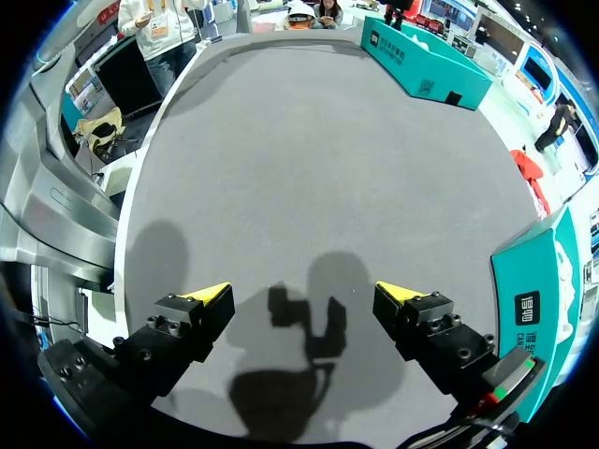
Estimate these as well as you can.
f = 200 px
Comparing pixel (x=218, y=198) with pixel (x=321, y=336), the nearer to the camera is pixel (x=321, y=336).
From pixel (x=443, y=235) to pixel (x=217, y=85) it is twenty-three inches.
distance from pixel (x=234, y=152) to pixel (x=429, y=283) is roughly fourteen inches
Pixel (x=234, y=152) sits twelve inches from the camera.
